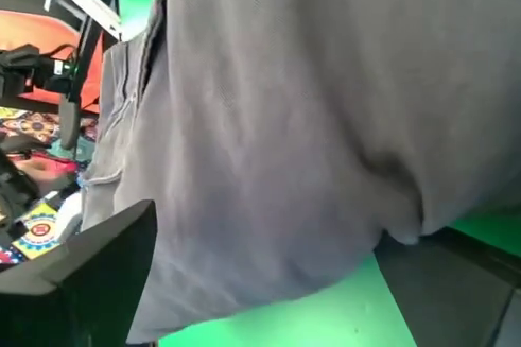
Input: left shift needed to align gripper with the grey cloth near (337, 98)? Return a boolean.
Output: false
